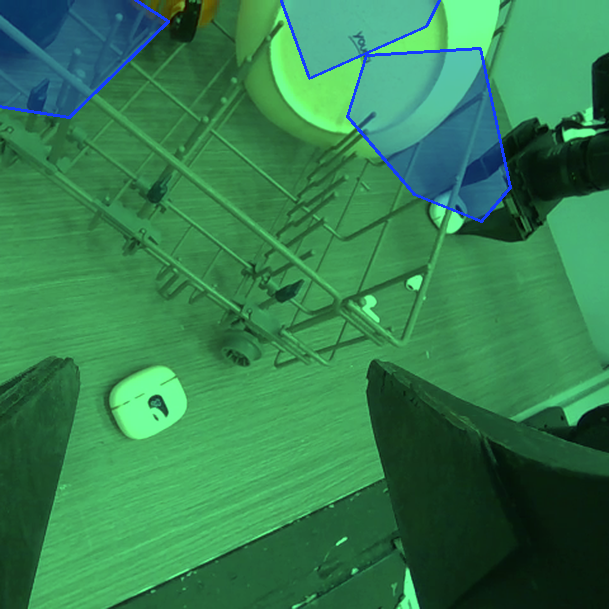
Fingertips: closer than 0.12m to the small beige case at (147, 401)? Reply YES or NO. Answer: NO
